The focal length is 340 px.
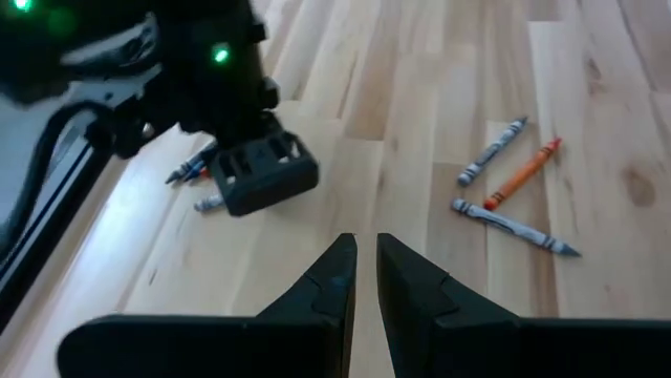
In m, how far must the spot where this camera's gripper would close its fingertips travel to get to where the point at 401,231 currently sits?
0.160

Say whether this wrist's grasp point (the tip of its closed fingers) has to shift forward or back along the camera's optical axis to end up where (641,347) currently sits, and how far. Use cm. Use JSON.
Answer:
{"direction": "back", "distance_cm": 7.5}

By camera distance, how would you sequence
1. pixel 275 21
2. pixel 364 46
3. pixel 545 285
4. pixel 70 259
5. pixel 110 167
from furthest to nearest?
1. pixel 275 21
2. pixel 364 46
3. pixel 110 167
4. pixel 70 259
5. pixel 545 285

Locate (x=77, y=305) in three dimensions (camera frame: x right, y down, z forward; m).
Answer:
(-0.210, 0.091, 0.271)

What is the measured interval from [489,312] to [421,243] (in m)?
0.202

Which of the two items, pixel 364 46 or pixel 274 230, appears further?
pixel 364 46

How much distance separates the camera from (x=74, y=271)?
0.287 meters

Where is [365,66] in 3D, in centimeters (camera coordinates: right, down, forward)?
(2.9, -13.4, 36.4)

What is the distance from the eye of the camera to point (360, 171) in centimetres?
29.8

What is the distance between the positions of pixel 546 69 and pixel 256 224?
1.018 feet

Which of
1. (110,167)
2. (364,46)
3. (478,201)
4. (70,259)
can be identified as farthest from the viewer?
(364,46)

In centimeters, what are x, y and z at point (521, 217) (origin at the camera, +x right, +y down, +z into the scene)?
(13.9, 2.0, 25.6)

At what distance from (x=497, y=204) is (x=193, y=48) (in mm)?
232

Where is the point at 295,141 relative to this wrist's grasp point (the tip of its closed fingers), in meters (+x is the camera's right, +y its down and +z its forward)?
(-0.035, -0.049, 0.089)

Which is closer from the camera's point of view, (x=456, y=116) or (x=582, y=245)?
(x=582, y=245)

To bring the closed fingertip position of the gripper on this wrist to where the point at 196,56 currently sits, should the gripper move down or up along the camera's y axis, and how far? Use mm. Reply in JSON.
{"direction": "up", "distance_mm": 92}

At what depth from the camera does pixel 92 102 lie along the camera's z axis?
0.590ft

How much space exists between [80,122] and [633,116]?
15.90 inches

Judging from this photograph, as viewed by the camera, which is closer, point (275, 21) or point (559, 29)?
point (559, 29)

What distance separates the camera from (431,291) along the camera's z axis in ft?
0.223

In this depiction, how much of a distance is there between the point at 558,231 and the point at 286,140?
0.677 ft

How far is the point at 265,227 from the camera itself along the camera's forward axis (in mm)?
283

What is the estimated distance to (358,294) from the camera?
0.804 feet

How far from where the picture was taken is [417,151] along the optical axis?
0.299 metres

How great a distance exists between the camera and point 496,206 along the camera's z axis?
26.0cm

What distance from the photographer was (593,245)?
9.39 inches

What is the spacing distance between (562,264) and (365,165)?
6.51 inches
